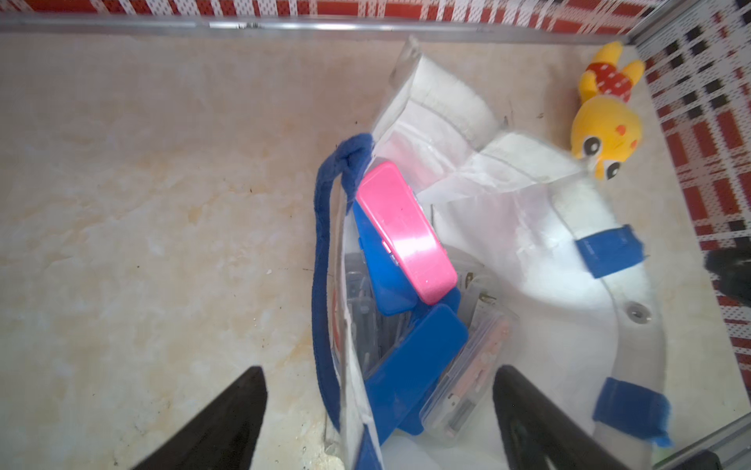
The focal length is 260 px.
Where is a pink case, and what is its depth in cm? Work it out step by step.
Location: (387, 201)
Edge pixels: (385, 247), (428, 221)
Size in pixels = sqrt((428 - 385)^2 + (247 - 221)^2) = 50 px
Physical size: about 5.2 cm
Distance = focal length * physical size / size in pixels = 260 * 5.2 / 50 = 27.0 cm
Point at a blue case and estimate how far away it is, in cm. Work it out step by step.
Location: (397, 385)
Edge pixels: (390, 353), (428, 388)
Size in pixels = sqrt((428 - 390)^2 + (388 - 353)^2) = 52 px
Physical size: about 5.1 cm
Distance = focal length * physical size / size in pixels = 260 * 5.1 / 52 = 25.5 cm
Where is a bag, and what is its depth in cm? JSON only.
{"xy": [517, 211], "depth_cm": 24.0}
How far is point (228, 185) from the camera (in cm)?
34.9
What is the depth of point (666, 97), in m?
0.590
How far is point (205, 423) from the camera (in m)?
0.066
